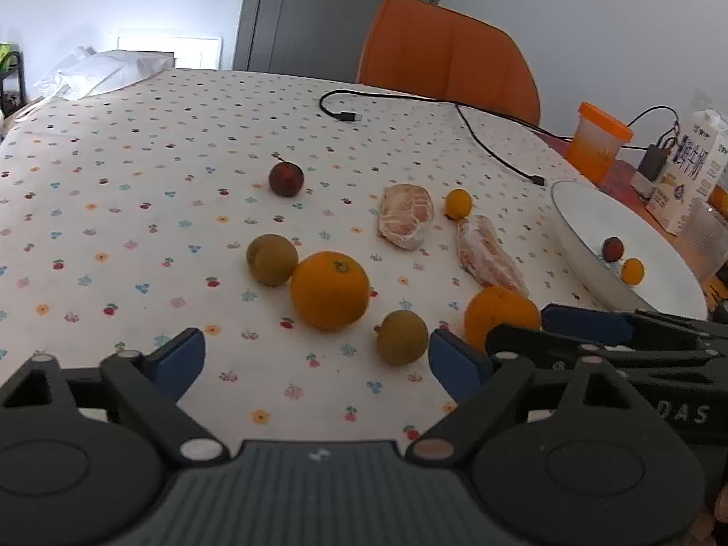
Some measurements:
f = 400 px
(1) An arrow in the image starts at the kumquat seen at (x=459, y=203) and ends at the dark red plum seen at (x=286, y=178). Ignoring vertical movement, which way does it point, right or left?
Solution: left
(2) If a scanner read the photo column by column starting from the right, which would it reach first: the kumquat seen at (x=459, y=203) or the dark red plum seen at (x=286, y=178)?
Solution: the kumquat
